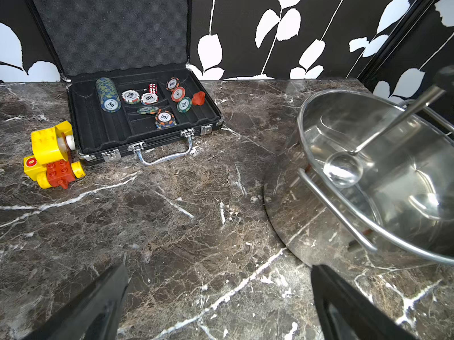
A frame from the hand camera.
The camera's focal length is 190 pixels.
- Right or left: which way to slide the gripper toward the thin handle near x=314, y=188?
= right
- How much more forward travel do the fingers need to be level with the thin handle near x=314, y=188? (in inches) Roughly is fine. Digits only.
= 5
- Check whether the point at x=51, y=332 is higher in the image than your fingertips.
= No.
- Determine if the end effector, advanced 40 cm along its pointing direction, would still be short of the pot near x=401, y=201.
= No.
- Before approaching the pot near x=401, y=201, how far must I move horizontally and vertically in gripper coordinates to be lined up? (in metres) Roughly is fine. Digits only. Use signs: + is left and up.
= -0.34, -0.13
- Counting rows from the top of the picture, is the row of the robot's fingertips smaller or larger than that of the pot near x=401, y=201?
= Larger.
